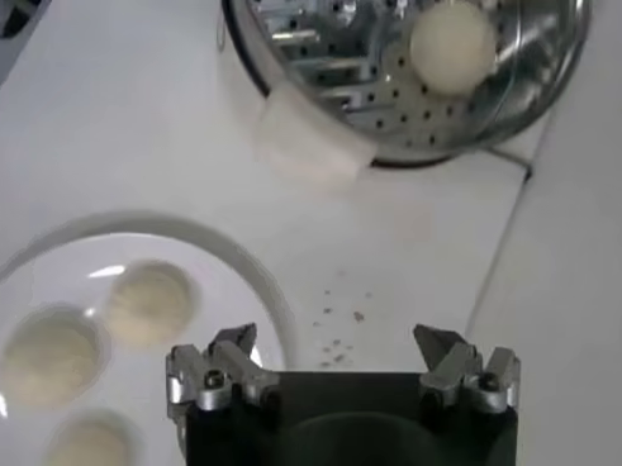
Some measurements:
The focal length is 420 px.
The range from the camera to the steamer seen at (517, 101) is 33.0 cm.
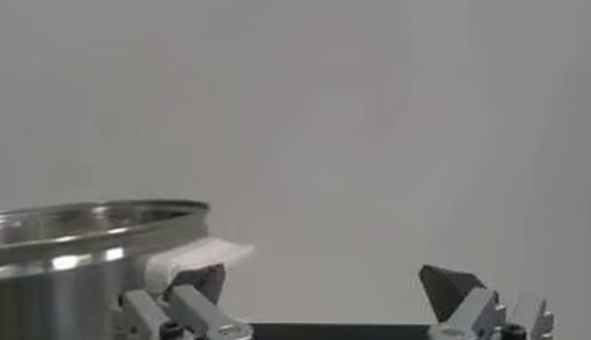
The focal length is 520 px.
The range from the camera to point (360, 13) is 63.9 cm.
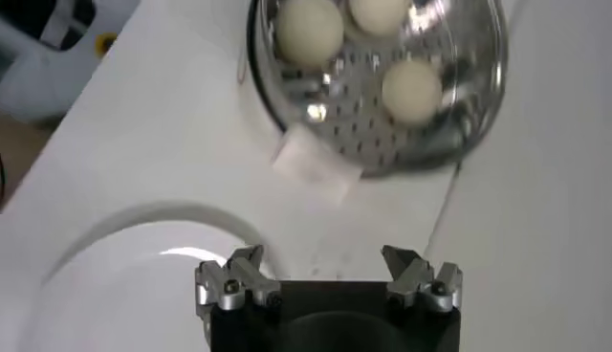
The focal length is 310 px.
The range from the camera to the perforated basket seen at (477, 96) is 37.9 cm.
